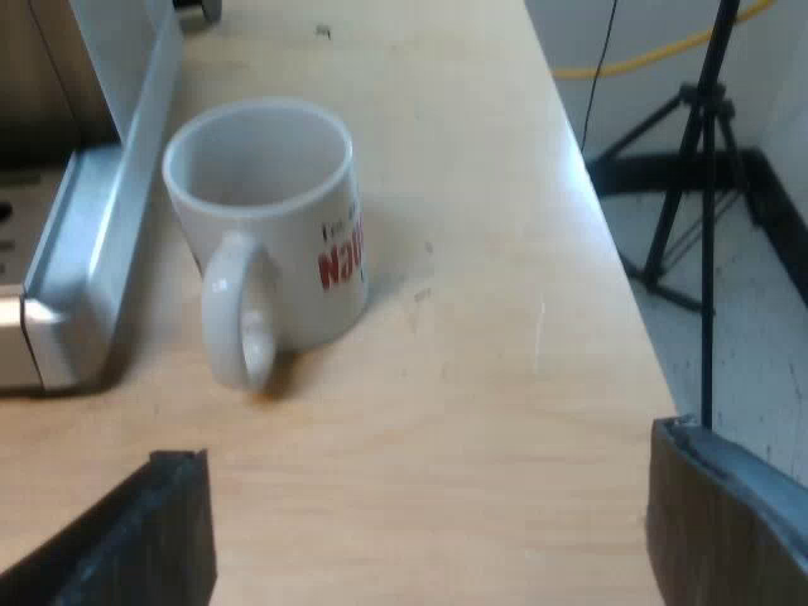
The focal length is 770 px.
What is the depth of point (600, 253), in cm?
42.8
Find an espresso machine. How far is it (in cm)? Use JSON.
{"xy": [76, 253], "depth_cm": 35.9}
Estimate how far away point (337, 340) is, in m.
0.389
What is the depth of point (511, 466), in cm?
33.9
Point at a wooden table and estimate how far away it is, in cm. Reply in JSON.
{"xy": [493, 366], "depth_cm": 37.6}
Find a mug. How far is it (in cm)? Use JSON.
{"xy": [272, 234], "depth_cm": 32.0}
